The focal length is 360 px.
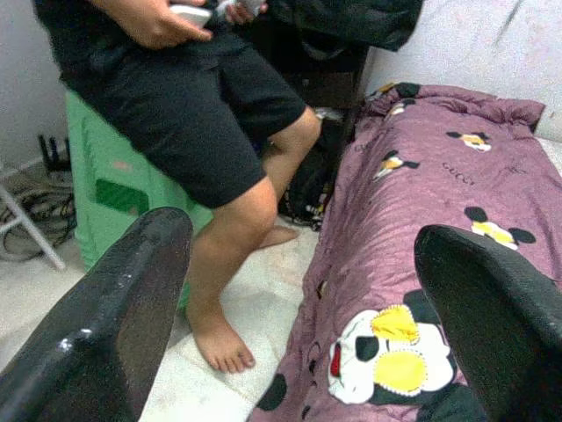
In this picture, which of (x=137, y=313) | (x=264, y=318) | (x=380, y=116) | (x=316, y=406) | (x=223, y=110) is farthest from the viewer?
(x=380, y=116)

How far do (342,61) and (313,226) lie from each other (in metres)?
0.533

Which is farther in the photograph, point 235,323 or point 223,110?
point 235,323

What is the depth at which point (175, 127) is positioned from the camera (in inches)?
23.29

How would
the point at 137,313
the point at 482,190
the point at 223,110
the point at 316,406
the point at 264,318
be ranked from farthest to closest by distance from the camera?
the point at 264,318, the point at 482,190, the point at 223,110, the point at 316,406, the point at 137,313

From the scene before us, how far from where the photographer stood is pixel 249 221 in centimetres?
64.6

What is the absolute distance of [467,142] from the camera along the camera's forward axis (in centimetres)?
102.4

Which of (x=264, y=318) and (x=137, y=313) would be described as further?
(x=264, y=318)

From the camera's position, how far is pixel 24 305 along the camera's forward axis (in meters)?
0.922

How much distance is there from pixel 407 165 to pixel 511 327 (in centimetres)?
85.3

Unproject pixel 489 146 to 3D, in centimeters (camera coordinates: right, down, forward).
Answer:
(60.1, -18.9, 102.6)

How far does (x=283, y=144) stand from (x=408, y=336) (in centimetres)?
56.0

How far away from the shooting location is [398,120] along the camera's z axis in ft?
3.627

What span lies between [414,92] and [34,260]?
1320mm

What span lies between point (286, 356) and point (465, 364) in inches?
31.69

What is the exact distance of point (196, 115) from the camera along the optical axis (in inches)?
23.41

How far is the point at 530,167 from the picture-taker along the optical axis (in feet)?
3.159

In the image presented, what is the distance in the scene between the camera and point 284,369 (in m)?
0.790

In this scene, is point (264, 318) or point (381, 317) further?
point (264, 318)

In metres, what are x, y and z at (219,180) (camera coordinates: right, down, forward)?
(-0.108, -0.053, 0.618)

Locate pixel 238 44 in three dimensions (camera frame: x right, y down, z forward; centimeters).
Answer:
(-9.1, -34.5, 73.2)

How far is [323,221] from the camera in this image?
1181 millimetres

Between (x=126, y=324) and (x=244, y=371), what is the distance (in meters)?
0.909
